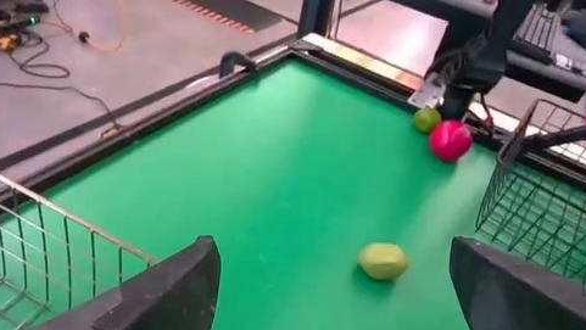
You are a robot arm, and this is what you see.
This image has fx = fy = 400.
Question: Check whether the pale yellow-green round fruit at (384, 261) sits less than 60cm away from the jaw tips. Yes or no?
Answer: Yes.

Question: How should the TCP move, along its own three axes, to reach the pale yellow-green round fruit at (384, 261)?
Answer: 8.4cm right / 18.6cm down / 30.4cm forward.

